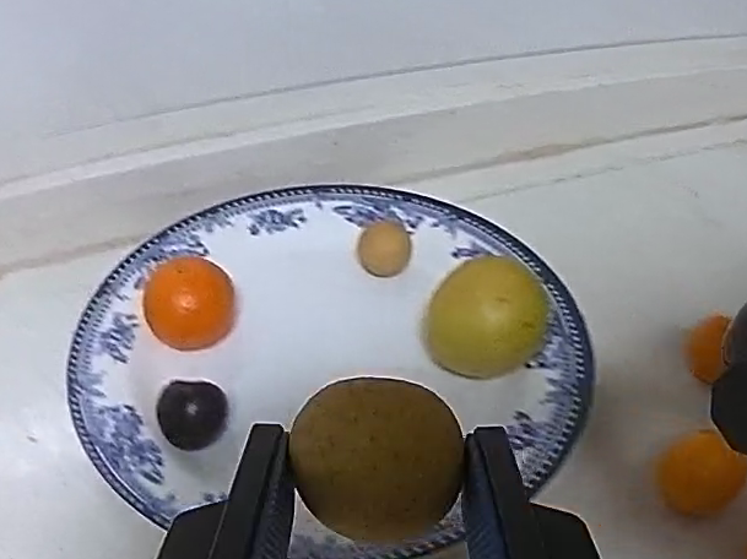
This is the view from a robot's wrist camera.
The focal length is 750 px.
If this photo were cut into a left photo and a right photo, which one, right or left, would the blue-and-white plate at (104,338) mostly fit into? Left.
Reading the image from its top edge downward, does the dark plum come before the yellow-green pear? No.
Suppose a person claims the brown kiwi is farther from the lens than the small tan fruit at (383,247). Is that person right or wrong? Wrong.
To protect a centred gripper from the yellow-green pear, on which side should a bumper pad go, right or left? Right.
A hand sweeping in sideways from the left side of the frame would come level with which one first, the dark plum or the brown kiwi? The dark plum.
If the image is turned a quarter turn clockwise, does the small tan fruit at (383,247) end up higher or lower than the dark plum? Lower.
